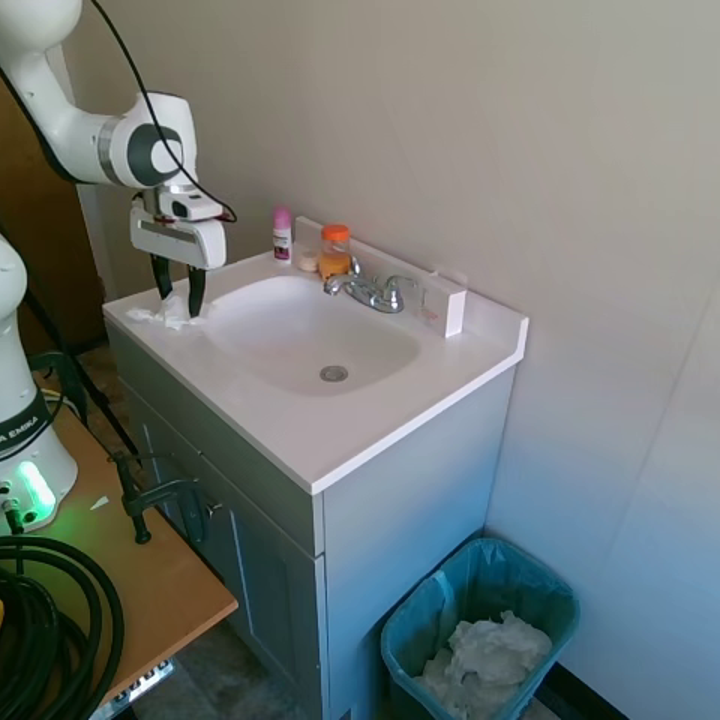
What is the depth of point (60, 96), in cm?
80.0
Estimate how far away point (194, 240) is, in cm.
93.4
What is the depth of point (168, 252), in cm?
97.7
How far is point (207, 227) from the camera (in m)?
0.920
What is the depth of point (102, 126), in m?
0.806
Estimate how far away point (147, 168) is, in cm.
81.5
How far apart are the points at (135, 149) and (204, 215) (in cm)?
14.3
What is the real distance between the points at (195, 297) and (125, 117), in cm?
29.5
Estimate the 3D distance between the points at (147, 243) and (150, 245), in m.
0.008
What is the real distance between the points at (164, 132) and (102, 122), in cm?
8.0
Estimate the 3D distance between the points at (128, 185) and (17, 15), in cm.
24.8
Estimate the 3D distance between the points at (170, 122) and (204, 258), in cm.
20.2
